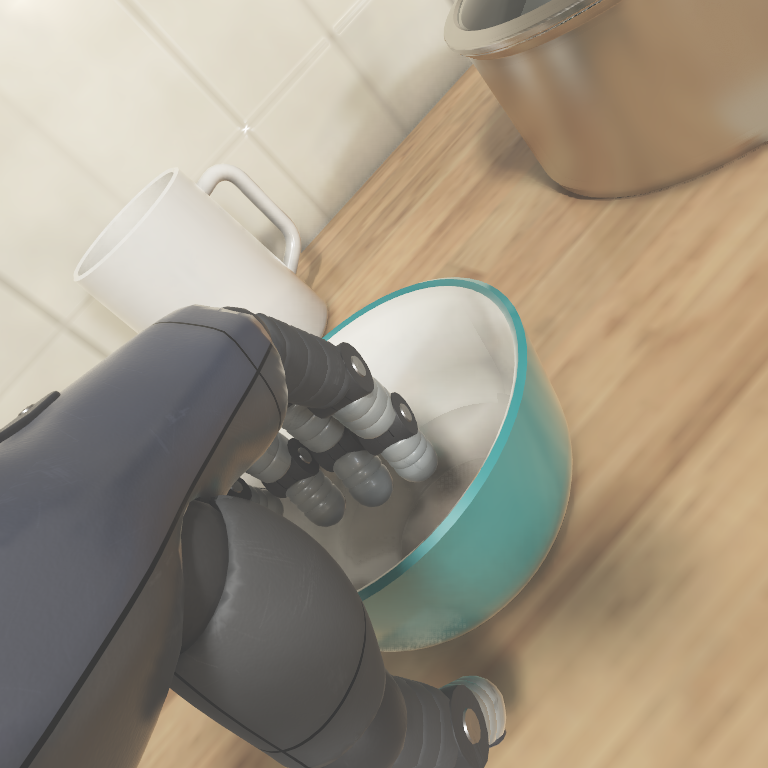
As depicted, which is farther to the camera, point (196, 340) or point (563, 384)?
point (563, 384)

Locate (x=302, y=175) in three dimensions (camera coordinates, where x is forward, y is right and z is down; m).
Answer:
(0.553, -0.066, -0.169)

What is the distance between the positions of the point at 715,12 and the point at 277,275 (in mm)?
269

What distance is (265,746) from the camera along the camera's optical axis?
4.18 inches

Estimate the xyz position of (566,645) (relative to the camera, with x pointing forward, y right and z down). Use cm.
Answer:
(20.8, 5.6, 8.0)

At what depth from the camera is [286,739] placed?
104 mm

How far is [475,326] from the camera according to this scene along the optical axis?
0.800 feet

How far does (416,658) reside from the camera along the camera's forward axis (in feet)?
0.79

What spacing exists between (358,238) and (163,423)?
0.43 metres

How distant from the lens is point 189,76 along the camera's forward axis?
0.50 m

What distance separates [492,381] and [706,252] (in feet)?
0.33

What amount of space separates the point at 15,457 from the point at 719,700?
17.2cm

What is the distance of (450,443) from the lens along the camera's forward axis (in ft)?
0.92

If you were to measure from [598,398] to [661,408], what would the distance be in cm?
2.7

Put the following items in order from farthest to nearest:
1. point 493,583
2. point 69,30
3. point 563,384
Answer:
1. point 69,30
2. point 563,384
3. point 493,583

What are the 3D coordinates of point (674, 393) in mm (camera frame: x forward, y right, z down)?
(239, 102, 3)

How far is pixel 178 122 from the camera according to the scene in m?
0.50

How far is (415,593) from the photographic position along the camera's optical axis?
0.17m

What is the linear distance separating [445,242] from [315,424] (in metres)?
0.24

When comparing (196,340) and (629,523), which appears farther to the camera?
(629,523)

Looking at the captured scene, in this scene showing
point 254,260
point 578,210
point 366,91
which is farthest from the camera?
point 366,91

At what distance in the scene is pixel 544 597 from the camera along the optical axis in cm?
22.3

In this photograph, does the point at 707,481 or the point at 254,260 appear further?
the point at 254,260
